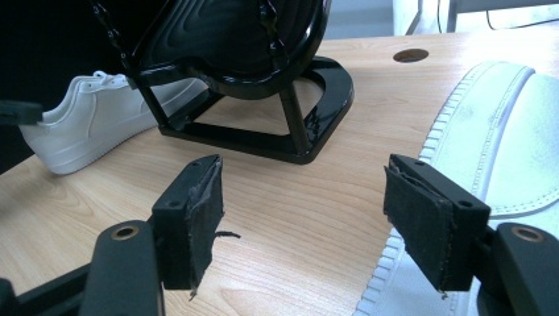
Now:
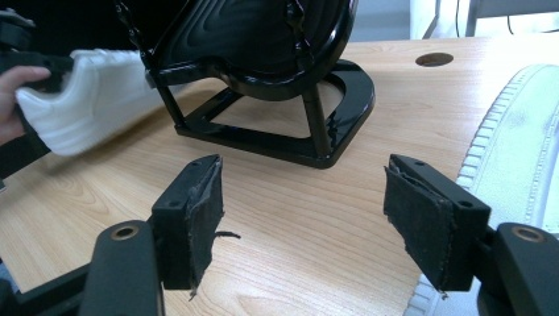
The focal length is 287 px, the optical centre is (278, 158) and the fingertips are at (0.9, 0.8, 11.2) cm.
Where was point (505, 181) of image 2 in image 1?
[454, 170]
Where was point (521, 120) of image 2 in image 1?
[470, 114]
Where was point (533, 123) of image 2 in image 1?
[480, 116]
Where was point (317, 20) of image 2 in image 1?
[291, 20]
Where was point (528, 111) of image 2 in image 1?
[476, 105]
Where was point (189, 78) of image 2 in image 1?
[170, 79]
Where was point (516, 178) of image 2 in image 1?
[463, 167]
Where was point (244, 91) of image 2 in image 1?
[223, 91]
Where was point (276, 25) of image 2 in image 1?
[253, 25]
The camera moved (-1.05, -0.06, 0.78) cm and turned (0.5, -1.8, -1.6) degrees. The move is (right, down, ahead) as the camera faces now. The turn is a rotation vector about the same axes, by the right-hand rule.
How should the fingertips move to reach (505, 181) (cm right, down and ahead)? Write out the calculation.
Match in image 1: (454, 170)
Lens distortion: small
With the camera's turn undone = (454, 170) rotated by (-0.5, 1.8, 1.6) degrees = (466, 178)
Shift in x = 466 - 505 = -39 px
Pixels from centre = 466 - 278 = 188 px
Depth = (focal length * move right - pixels from centre * move ahead) / shift = (287 * (-1.05) - 188 * 0.78) / (-39) = (-301.35 - 146.64) / (-39) = -447.99 / (-39) = 11.5 cm
Right of the camera = (x - centre x) * depth / focal length = (505 - 278) * 11.5 / 287 = 9.1 cm
Down from the camera = (y - centre y) * depth / focal length = (181 - 158) * 11.5 / 287 = 0.9 cm
From the fingertips = (right, down, depth) - fingertips = (9.1, 0.9, 11.5) - (0.9, 0.8, 11.2) = (8.2, 0.1, 0.3) cm
Would closing now pinch that exact spot? no
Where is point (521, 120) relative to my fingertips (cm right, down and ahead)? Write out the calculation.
Match in image 1: (470, 114)
Lens distortion: small
With the camera's turn undone = (470, 114) rotated by (-0.5, 1.8, 1.6) degrees = (484, 121)
Shift in x = 484 - 521 = -37 px
Pixels from centre = 484 - 278 = 206 px
Depth = (focal length * move right - pixels from centre * move ahead) / shift = (287 * (-1.05) - 206 * 0.78) / (-37) = (-301.35 - 160.68) / (-37) = -462.03 / (-37) = 12.5 cm
Right of the camera = (x - centre x) * depth / focal length = (521 - 278) * 12.5 / 287 = 10.6 cm
Down from the camera = (y - centre y) * depth / focal length = (120 - 158) * 12.5 / 287 = -1.7 cm
From the fingertips = (right, down, depth) - fingertips = (10.6, -1.7, 12.5) - (0.9, 0.8, 11.2) = (9.7, -2.5, 1.3) cm
Would closing now pinch that exact spot? no
